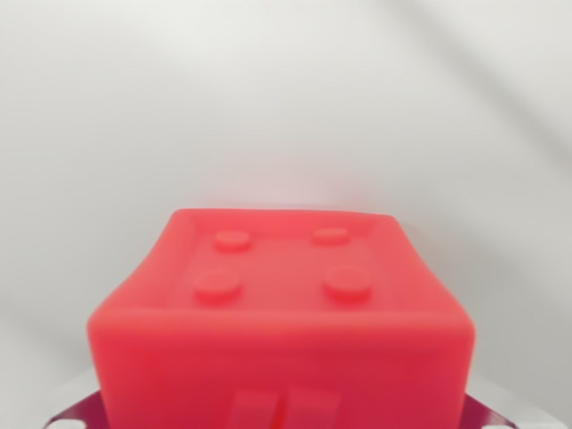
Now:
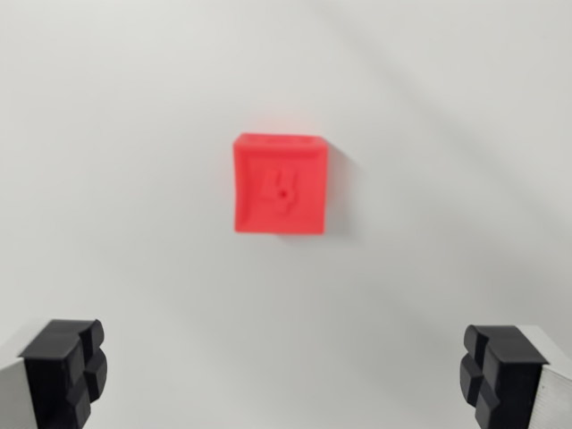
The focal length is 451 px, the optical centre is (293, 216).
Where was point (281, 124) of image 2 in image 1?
[285, 182]
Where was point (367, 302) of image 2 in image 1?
out of view
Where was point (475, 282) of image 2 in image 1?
out of view
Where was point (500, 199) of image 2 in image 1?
out of view
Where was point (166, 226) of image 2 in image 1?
[14, 415]
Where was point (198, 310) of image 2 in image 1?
out of view
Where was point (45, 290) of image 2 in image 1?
out of view
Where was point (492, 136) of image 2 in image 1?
out of view
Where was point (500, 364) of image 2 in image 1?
on the gripper
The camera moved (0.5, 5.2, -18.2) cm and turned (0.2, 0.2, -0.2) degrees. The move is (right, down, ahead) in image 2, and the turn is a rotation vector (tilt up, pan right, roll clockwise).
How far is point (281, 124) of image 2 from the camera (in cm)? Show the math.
In image 1: (285, 182)
Lens distortion: small
With the camera's turn undone = (285, 182) rotated by (-0.2, -0.2, 0.2) degrees = (284, 184)
Disparity in y = 184 - 124 = 60 px
Pixels from centre = 184 - 216 = -32 px
Depth = (focal length * move down - pixels from centre * move ahead) / disparity = (451 * 5.2 - (-32) * (-18.2)) / 60 = (2345.2 - 582.4) / 60 = 1762.8 / 60 = 29.4 cm
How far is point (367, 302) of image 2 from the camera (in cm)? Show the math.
In image 1: out of view, so can't triangulate
Depth ≈ 33.2 cm
